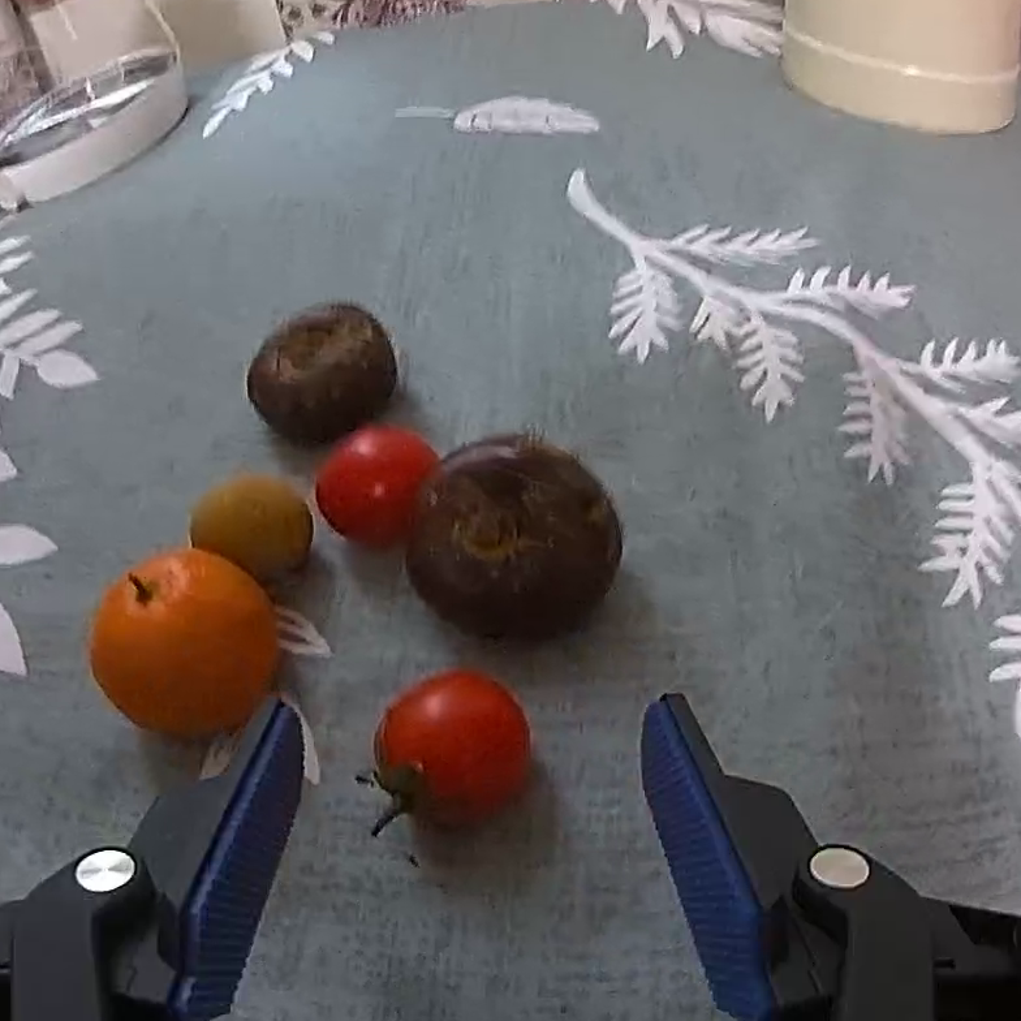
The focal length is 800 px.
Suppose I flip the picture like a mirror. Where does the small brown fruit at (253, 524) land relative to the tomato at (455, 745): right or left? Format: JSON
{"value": "right"}
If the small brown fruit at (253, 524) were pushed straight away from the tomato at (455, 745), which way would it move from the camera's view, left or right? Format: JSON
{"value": "left"}
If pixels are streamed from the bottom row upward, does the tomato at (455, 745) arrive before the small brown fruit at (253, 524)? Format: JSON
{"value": "yes"}
